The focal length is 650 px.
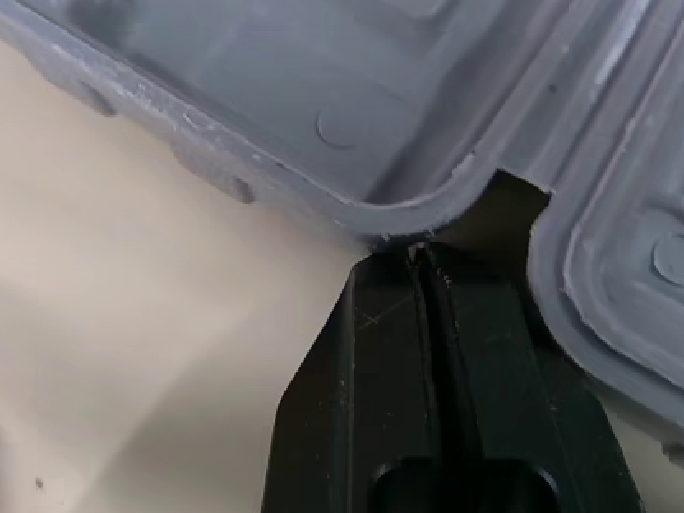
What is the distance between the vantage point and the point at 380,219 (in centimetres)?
7.9

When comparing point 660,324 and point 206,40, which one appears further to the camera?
point 206,40

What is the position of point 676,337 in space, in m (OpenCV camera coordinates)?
(0.040, 0.010, 0.077)

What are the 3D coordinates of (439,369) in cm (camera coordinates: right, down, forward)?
(1.1, 1.2, 7.0)

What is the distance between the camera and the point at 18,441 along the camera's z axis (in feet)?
0.318

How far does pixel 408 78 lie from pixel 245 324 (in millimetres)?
48

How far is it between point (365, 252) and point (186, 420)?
3.7cm

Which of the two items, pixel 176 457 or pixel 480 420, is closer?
pixel 480 420

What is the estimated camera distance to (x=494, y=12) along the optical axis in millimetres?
109

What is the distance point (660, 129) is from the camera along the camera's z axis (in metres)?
0.085

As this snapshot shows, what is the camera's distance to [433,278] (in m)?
0.081

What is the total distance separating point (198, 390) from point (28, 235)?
0.039 m

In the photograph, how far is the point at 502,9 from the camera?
4.29 inches

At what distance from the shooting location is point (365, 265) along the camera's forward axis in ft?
0.272

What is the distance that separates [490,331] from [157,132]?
0.053 metres

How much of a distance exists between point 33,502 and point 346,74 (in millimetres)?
80

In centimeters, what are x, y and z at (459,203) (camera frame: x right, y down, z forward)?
(1.5, -0.7, 8.0)

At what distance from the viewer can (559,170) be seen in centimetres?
7.9

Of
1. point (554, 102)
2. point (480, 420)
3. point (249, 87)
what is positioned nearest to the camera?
point (480, 420)

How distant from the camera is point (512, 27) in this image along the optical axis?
0.108 m

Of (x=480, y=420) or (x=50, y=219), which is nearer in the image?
(x=480, y=420)

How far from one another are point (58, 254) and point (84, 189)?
11 millimetres

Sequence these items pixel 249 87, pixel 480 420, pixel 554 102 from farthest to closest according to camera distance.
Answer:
pixel 249 87
pixel 554 102
pixel 480 420
